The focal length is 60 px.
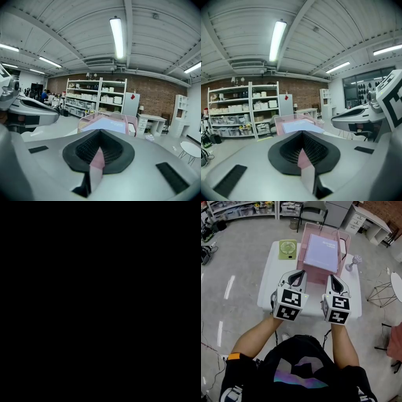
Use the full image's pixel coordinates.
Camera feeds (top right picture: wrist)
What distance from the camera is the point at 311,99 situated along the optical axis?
3564 millimetres

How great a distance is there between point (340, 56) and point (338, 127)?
8.829ft

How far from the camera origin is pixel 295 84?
310.5cm

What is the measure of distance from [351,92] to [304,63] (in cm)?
337.5

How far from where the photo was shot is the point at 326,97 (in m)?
3.806

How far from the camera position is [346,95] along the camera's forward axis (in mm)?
3427

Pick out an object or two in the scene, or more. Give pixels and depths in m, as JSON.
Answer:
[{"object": "notebook", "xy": [300, 126], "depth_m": 0.342}, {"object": "organizer", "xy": [279, 122], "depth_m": 0.454}]

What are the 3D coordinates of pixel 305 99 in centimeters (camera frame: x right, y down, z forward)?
(21.0, -7.7, 334.1)

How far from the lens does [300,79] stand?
10.660 ft

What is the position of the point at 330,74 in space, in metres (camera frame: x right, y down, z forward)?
(1.949, -1.742, 3.611)

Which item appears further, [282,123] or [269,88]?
[269,88]

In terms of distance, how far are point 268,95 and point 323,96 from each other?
3.110 m

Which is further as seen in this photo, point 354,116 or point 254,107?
point 254,107

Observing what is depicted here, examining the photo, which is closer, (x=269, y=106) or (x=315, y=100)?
(x=269, y=106)

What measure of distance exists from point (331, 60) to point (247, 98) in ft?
11.373

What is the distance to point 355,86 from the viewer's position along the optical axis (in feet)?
9.376

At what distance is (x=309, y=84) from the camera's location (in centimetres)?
353.2

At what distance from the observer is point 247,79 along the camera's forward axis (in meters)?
1.998
